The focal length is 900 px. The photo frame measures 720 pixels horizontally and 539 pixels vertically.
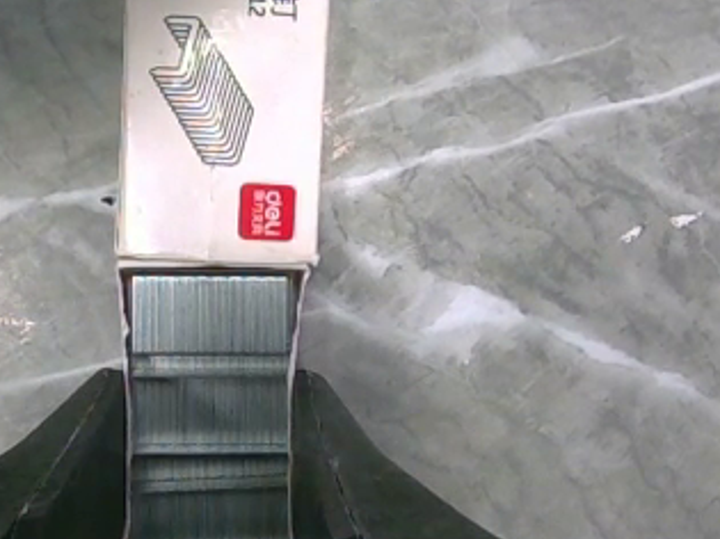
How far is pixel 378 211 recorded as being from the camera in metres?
0.153

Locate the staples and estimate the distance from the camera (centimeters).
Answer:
(209, 423), 14.0 centimeters

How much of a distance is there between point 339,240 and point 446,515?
7.1 cm

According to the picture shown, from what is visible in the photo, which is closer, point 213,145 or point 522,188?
point 213,145

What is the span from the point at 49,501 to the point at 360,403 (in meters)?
0.074

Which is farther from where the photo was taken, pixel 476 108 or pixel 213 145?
pixel 476 108

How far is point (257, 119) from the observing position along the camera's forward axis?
0.440 feet

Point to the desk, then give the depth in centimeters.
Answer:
[682,12], 15.8 centimeters

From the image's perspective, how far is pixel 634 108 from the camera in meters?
0.157

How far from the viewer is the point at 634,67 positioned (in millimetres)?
157

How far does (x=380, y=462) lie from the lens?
103 mm

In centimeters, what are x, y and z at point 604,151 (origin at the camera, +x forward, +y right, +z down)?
(15.7, 4.0, -2.0)

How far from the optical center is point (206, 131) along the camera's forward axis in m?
0.133

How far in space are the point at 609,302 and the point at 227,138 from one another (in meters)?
0.071

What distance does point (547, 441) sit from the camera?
158 mm

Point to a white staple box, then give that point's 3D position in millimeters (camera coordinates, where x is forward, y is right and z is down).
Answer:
(225,81), at (134, -20, -28)

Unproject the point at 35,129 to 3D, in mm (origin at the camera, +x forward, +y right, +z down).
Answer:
(146, -55, -24)

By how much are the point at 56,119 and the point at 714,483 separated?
128 millimetres

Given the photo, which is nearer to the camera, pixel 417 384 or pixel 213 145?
pixel 213 145

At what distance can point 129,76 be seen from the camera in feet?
0.431
